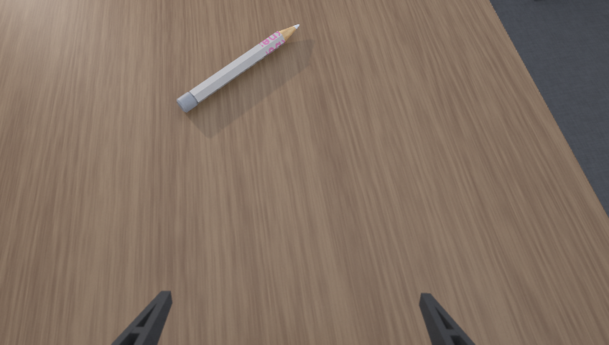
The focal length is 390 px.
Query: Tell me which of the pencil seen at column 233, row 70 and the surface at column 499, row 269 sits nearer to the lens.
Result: surface at column 499, row 269
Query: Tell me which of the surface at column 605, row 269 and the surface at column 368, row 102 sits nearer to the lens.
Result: surface at column 605, row 269
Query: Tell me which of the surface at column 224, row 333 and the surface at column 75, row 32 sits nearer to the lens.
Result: surface at column 224, row 333
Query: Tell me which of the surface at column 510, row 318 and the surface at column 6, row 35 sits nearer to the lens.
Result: surface at column 510, row 318
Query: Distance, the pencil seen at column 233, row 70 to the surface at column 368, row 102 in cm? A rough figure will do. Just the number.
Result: 9
